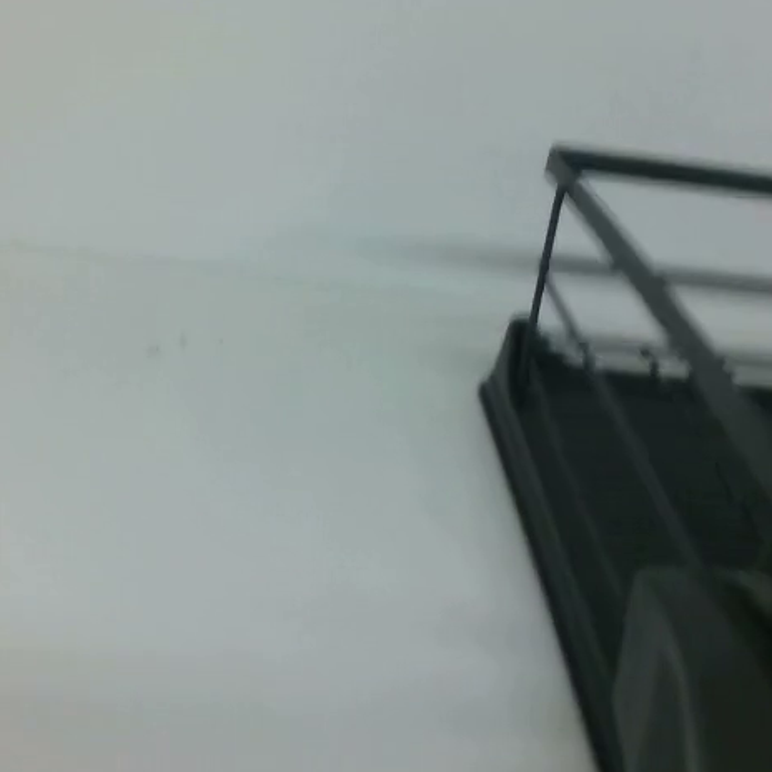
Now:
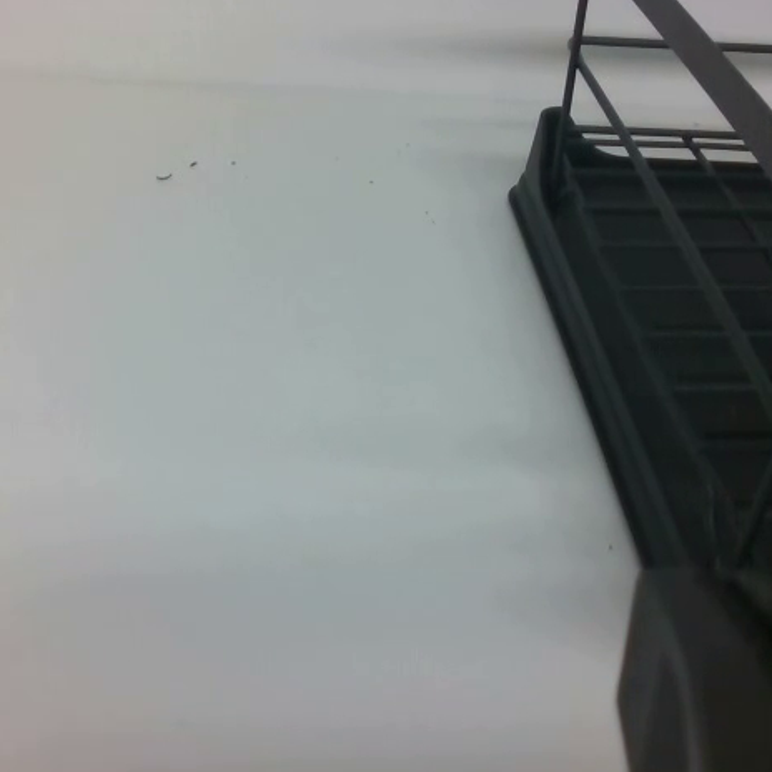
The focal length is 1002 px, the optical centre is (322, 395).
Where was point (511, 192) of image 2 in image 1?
[481, 387]
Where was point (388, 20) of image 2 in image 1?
[375, 225]
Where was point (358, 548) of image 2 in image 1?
[322, 724]
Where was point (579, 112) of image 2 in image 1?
[544, 322]
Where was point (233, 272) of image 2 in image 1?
[217, 442]
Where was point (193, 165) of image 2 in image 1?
[186, 340]
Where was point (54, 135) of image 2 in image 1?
[56, 302]
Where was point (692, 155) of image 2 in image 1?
[648, 367]
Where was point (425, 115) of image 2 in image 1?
[403, 310]
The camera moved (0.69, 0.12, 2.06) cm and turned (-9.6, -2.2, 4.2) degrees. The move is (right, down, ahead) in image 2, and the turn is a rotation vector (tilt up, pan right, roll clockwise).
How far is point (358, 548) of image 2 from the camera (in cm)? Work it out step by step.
Match in image 1: (322, 724)
Lens distortion: small
Without the rotation = (322, 724) rotated by (9.6, 2.2, -4.2) degrees = (377, 544)
Parallax in x = 377 - 358 = 19 px
Pixels from centre = 377 - 322 = 55 px
Depth = (focal length * move right - pixels from centre * move ahead) / parallax = (1002 * 0.69 - 55 * 2.06) / 19 = (691.38 - 113.3) / 19 = 578.08 / 19 = 30.4 cm
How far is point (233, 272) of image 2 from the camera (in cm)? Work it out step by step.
Match in image 1: (217, 442)
Lens distortion: small
Without the rotation = (217, 442) rotated by (9.6, 2.2, -4.2) degrees = (253, 280)
Parallax in x = 253 - 233 = 20 px
Pixels from centre = 253 - 322 = -69 px
Depth = (focal length * move right - pixels from centre * move ahead) / parallax = (1002 * 0.69 - (-69) * 2.06) / 20 = (691.38 - (-142.14)) / 20 = 833.52 / 20 = 41.7 cm
